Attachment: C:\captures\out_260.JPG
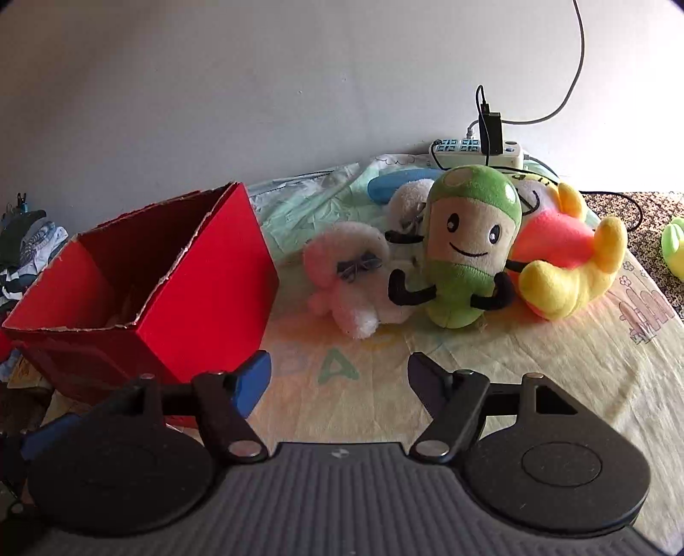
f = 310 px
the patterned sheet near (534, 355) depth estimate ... 22 centimetres
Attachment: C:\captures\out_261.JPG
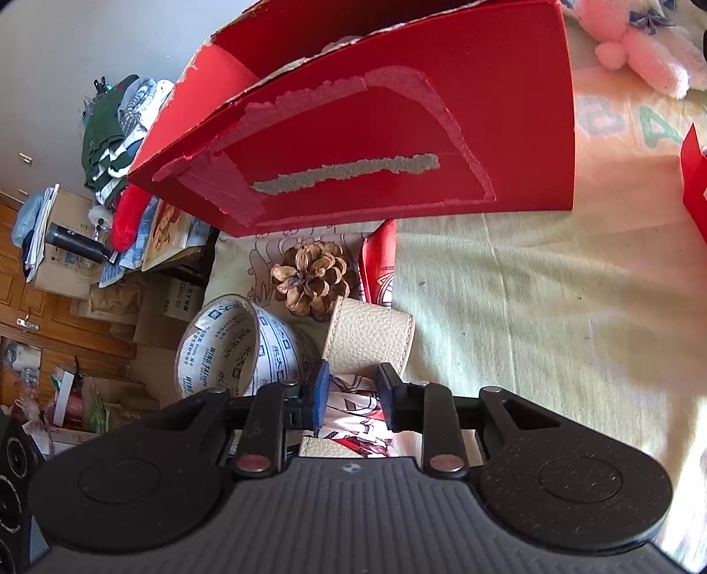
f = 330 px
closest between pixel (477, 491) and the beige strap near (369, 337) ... pixel (477, 491)
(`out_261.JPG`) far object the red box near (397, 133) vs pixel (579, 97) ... pixel (579, 97)
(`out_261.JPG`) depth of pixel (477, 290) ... 17 centimetres
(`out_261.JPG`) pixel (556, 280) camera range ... 15 centimetres
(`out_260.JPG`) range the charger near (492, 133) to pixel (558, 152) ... 27 centimetres
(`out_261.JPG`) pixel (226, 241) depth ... 32 centimetres
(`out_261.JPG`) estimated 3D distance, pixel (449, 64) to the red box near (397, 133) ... 4 centimetres
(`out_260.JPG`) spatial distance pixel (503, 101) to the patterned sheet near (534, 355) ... 52 centimetres
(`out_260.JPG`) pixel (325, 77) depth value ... 50 centimetres
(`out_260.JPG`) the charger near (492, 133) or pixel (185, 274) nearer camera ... pixel (185, 274)
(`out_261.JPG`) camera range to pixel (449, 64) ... 9 centimetres
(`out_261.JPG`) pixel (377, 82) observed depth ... 10 centimetres
